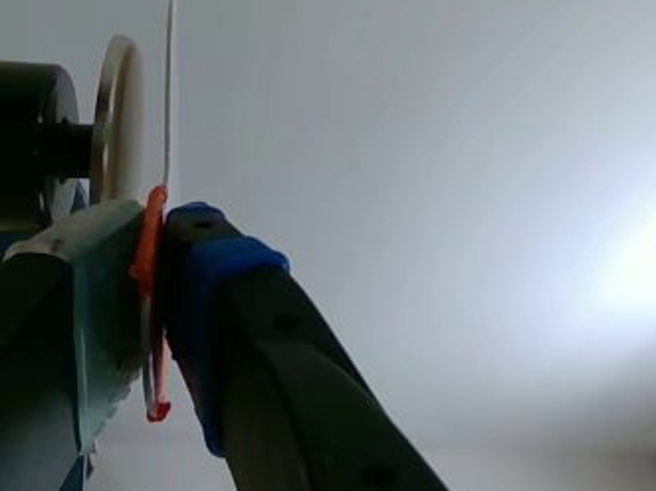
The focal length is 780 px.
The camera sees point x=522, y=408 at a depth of 2.63 m.
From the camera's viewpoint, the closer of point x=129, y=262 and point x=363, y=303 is point x=129, y=262.
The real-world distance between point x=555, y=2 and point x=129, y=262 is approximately 1.22 m.
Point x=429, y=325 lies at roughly 2.11 m from the camera.
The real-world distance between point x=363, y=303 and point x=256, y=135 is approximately 0.71 m.
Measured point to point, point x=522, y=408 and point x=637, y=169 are 1.25 m apart.
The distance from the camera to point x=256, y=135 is 1.42 m.
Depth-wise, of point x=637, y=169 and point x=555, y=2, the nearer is point x=555, y=2.
